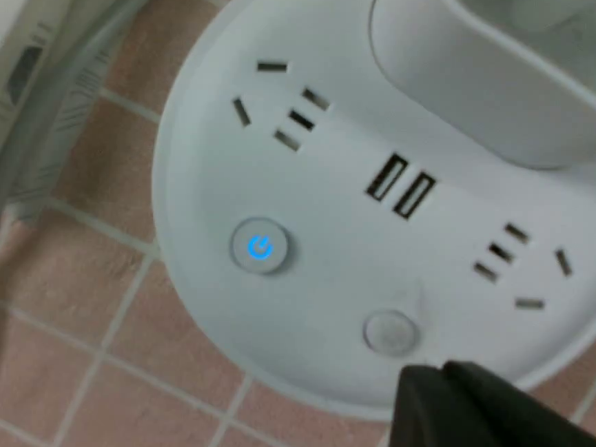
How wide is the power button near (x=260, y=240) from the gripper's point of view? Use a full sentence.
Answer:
The true width of the power button near (x=260, y=240) is 1.5 centimetres.
